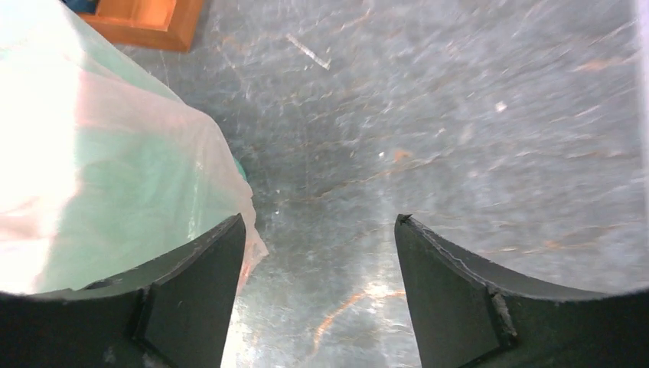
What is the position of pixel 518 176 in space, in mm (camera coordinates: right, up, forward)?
(211, 9, 355)

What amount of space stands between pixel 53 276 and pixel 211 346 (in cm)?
5.8

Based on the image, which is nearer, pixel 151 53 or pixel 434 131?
pixel 434 131

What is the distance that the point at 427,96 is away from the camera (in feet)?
1.238

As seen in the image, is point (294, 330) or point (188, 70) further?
point (188, 70)

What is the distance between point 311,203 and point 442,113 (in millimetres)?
179

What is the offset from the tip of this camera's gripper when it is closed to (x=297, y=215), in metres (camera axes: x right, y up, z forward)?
(-0.027, -0.016, 0.219)

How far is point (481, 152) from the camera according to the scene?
1.189 feet

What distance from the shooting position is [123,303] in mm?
60

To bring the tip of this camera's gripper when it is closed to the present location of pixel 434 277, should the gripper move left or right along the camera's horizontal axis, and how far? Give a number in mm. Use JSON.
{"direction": "right", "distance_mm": 35}

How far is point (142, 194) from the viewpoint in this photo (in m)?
0.145

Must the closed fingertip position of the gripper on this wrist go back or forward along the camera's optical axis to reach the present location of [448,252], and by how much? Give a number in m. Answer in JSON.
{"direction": "back", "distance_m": 0.052}

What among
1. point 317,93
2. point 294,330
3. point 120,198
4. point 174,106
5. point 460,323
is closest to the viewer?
point 460,323

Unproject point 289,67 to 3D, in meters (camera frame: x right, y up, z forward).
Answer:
(-0.040, 0.142, 0.397)

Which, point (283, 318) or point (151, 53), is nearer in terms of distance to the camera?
point (283, 318)

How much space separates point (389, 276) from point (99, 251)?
0.928 ft

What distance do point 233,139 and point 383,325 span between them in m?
0.265

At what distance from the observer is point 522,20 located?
0.382 m

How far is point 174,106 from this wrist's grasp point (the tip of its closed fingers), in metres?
0.095

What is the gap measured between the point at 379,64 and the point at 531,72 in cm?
17.1

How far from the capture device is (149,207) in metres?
0.149

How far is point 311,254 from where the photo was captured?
360 millimetres

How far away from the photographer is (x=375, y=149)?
0.373 m

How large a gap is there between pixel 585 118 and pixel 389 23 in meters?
0.243

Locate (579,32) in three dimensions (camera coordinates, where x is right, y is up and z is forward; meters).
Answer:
(0.294, 0.174, 0.375)

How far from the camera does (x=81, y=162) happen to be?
0.389 ft

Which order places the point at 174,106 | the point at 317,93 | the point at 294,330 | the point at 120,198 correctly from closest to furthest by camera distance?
the point at 120,198 < the point at 174,106 < the point at 294,330 < the point at 317,93
